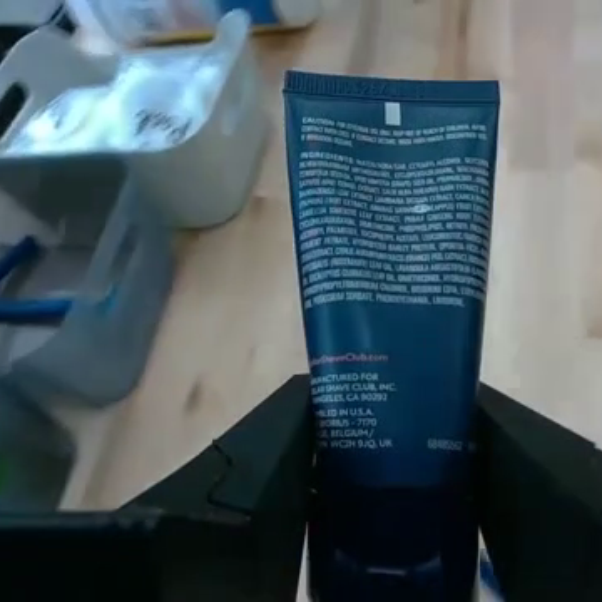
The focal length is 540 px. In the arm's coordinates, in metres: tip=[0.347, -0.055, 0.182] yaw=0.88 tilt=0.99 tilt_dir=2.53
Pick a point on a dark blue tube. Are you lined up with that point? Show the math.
Dark blue tube: at (392, 251)
Spot straight below the gripper: (387, 401)
Gap right in the image ≈ 0.002 m
Gap up in the image ≈ 0.011 m
Image right, in the arm's axes = (cos(yaw), sin(yaw)) = (cos(0.88), sin(0.88)) = (0.637, 0.771)
Image up, in the arm's axes = (-sin(yaw), cos(yaw)) = (-0.771, 0.637)
Move = gap right × image right + gap up × image up = 0.002 × (0.637, 0.771) + 0.011 × (-0.771, 0.637) = (-0.007, 0.009) m
New position = tip + move = (0.347, -0.055) + (-0.007, 0.009) = (0.340, -0.046) m
Length of the move = √((-0.007)² + 0.009²) = 0.011 m
Lined up (within 0.02 m)? 0.011 < 0.02, so yes
